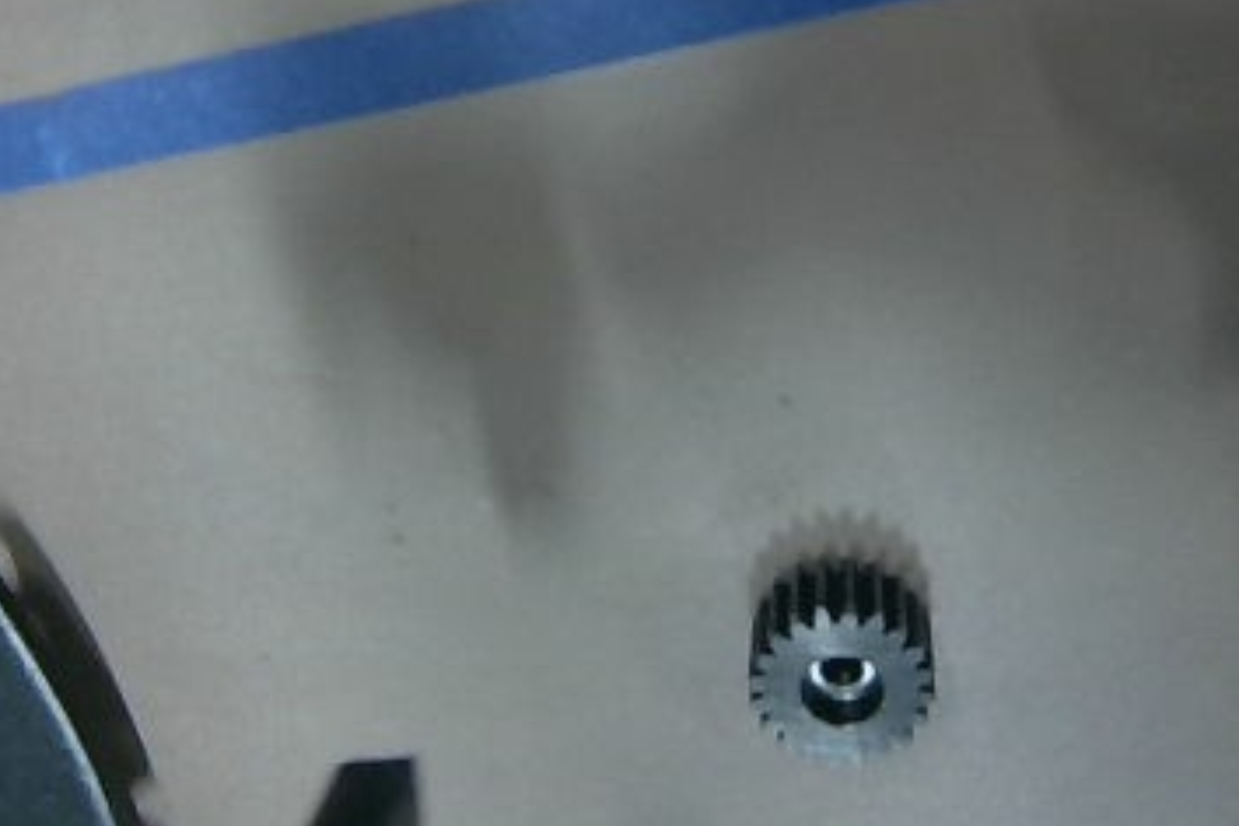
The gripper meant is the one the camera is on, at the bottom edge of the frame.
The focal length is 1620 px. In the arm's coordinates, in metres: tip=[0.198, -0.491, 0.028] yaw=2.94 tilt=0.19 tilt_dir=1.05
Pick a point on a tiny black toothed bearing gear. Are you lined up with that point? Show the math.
Tiny black toothed bearing gear: at (838, 652)
Where the gripper would land: (850, 658)
Gap right in the picture ≈ -0.001 m
Gap up in the picture ≈ 0.001 m
Picture right, in the arm's axes = (cos(yaw), sin(yaw)) = (cos(2.94), sin(2.94)) = (-0.980, 0.200)
Picture up, in the arm's axes = (-sin(yaw), cos(yaw)) = (-0.200, -0.980)
Move = gap right × picture right + gap up × picture up = -0.001 × (-0.980, 0.200) + 0.001 × (-0.200, -0.980) = (0.001, -0.001) m
New position = tip + move = (0.198, -0.491) + (0.001, -0.001) = (0.199, -0.492) m
Length of the move = √(0.001² + (-0.001)²) = 0.001 m
Lined up (within 0.02 m)? 0.001 < 0.02, so yes
